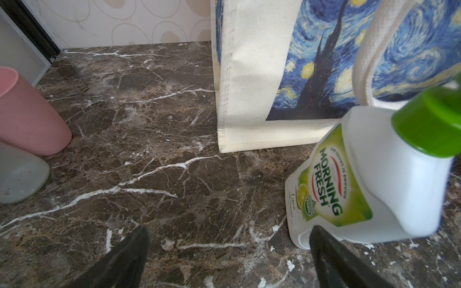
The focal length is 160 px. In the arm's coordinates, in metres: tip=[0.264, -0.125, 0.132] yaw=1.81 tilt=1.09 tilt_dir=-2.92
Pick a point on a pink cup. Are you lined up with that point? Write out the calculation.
Pink cup: pixel (37, 139)
Where the gripper would land, going straight down: (224, 251)
Gap right in the image ≈ -0.268 m
Gap up in the image ≈ 0.124 m
Image right, in the arm's axes = (cos(yaw), sin(yaw)) = (cos(1.81), sin(1.81)) = (-0.237, 0.972)
Image up, in the arm's axes = (-sin(yaw), cos(yaw)) = (-0.972, -0.237)
Move = gap right * image right + gap up * image up = -0.268 * (-0.237, 0.972) + 0.124 * (-0.972, -0.237) = (-0.057, -0.290) m
Goal = tip + move = (0.264, -0.125) + (-0.057, -0.290) = (0.207, -0.415) m
Distance to move = sqrt((-0.057)^2 + (-0.290)^2) = 0.296 m
Lined up (within 0.02 m)? 0.296 >= 0.02, so no
